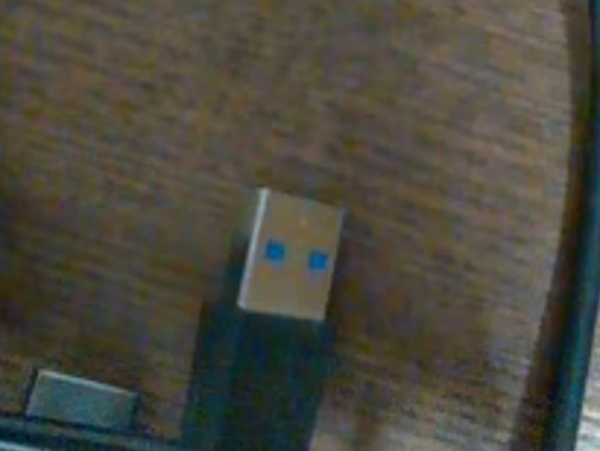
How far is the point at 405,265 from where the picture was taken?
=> The camera is 11.2 cm from the point at 405,265.
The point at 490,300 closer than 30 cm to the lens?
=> Yes.
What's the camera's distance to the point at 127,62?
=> 11.5 cm from the camera.
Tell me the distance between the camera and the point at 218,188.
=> I'd estimate 11.4 cm.
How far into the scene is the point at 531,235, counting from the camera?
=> Estimated at 11.0 cm.
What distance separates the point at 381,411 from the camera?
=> Around 11.4 cm.
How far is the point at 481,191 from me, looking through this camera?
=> Roughly 11.0 cm.
